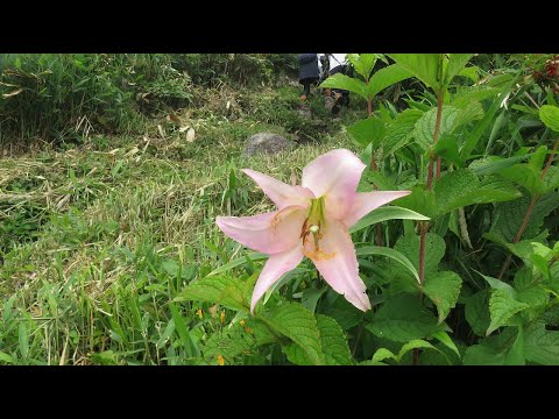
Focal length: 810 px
[INFO] the lily petal at (338, 263) camera distance: 0.72 metres
[INFO] measured depth of the serrated leaf at (468, 191): 0.80 metres
[INFO] 3D distance between the green leaf at (485, 121) and the lily petal at (338, 263): 0.30 metres
[INFO] spatial distance the spot at (448, 64) to the pink lily flower at (312, 224): 0.21 metres
[INFO] measured depth of the pink lily flower: 0.73 metres
[INFO] the reddish plant stem at (426, 225) depth: 0.82 metres
[INFO] depth of the green leaf at (485, 121): 0.91 metres
[INFO] measured distance the reddish plant stem at (426, 225) to the serrated leaf at (468, 191): 0.05 metres
